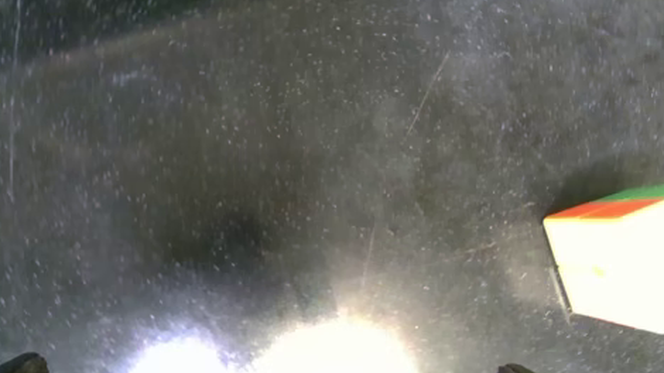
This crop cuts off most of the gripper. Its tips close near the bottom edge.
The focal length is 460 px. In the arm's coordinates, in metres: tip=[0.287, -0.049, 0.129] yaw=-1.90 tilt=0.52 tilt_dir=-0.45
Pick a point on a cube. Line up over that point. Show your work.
Cube: at (647, 257)
Spot straight below the gripper: (255, 296)
Error right in the picture ≈ 0.154 m
Error up in the picture ≈ 0.024 m
Picture right, in the arm's axes = (cos(yaw), sin(yaw)) = (cos(-1.90), sin(-1.90)) = (-0.323, -0.946)
Picture up, in the arm's axes = (-sin(yaw), cos(yaw)) = (0.946, -0.323)
Move = error right · picture right + error up · picture up = 0.154 · (-0.323, -0.946) + 0.024 · (0.946, -0.323) = (-0.027, -0.153) m
Target = tip + move = (0.287, -0.049) + (-0.027, -0.153) = (0.260, -0.202) m
Length of the move = √((-0.027)² + (-0.153)²) = 0.155 m
Lined up before the move (within 0.02 m)? 0.155 ≥ 0.02, so no
